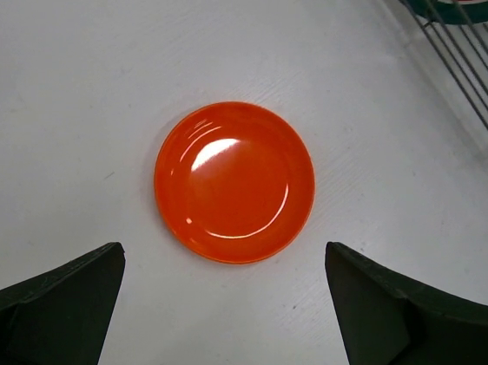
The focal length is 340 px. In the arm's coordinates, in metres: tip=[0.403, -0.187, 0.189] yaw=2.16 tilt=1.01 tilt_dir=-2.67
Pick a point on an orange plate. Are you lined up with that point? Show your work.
Orange plate: pixel (234, 179)
Going straight down, the gripper lands at: (196, 249)
Offset right in the image ≈ 0.035 m
Offset up in the image ≈ 0.065 m
Image right, in the arm's axes = (cos(yaw), sin(yaw)) = (cos(2.16), sin(2.16)) = (-0.556, 0.831)
Image up, in the arm's axes = (-sin(yaw), cos(yaw)) = (-0.831, -0.556)
Move = offset right * image right + offset up * image up = 0.035 * (-0.556, 0.831) + 0.065 * (-0.831, -0.556) = (-0.073, -0.007) m
New position = tip + move = (0.403, -0.187) + (-0.073, -0.007) = (0.330, -0.194) m
Length of the move = sqrt((-0.073)^2 + (-0.007)^2) = 0.073 m
Lined up (within 0.02 m)? 0.073 >= 0.02, so no
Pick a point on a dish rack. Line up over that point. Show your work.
Dish rack: pixel (477, 69)
Going straight down, the gripper lands at: (196, 249)
Offset right in the image ≈ 0.324 m
Offset up in the image ≈ 0.207 m
Image right, in the arm's axes = (cos(yaw), sin(yaw)) = (cos(2.16), sin(2.16)) = (-0.556, 0.831)
Image up, in the arm's axes = (-sin(yaw), cos(yaw)) = (-0.831, -0.556)
Move = offset right * image right + offset up * image up = 0.324 * (-0.556, 0.831) + 0.207 * (-0.831, -0.556) = (-0.352, 0.154) m
New position = tip + move = (0.403, -0.187) + (-0.352, 0.154) = (0.051, -0.033) m
Length of the move = sqrt((-0.352)^2 + 0.154^2) = 0.384 m
Lined up before moving (within 0.02 m)? 0.384 >= 0.02, so no
